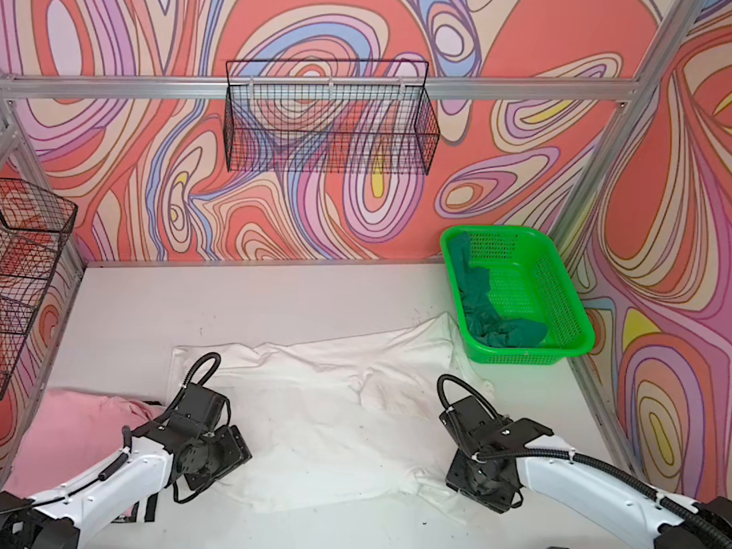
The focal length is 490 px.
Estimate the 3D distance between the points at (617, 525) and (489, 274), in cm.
80.3
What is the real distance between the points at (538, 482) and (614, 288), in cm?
63.2
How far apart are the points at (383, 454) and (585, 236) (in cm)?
70.4
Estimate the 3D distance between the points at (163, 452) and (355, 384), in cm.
49.7
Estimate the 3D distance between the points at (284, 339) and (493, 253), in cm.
58.8
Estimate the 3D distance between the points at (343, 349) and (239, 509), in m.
0.398
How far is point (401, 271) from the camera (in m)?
1.216
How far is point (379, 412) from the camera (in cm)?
97.0
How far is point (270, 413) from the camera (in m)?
0.965
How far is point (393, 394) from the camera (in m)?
1.001
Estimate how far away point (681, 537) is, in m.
0.439
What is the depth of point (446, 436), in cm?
93.7
